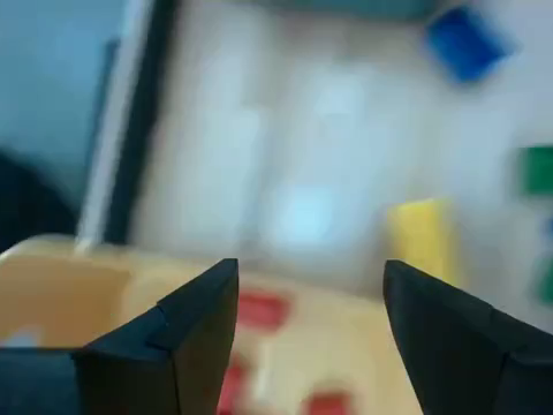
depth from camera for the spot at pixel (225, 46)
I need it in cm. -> 30.9
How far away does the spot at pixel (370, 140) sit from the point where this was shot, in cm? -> 28.1
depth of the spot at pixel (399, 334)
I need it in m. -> 0.095
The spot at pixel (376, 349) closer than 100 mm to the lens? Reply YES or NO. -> NO.
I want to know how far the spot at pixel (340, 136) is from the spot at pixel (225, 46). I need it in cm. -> 12.3
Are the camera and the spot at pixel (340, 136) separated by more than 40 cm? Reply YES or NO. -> NO.
